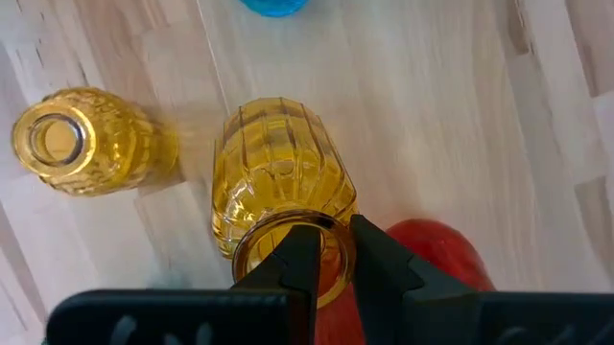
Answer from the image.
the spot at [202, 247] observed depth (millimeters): 248
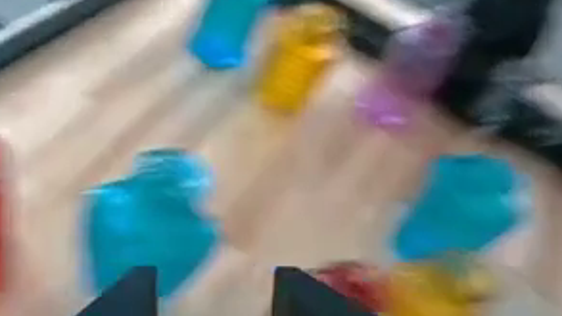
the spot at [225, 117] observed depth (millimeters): 626
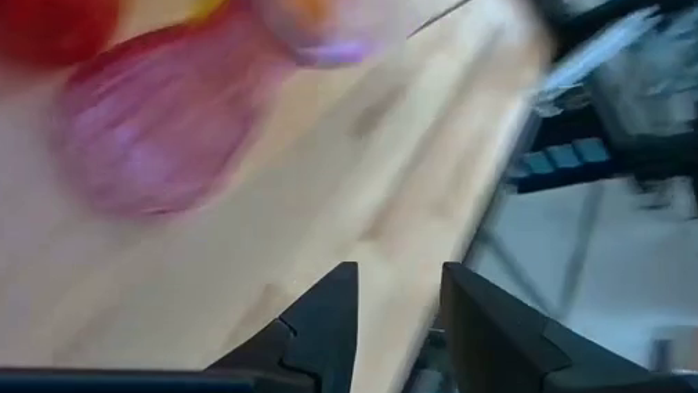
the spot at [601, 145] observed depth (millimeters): 655
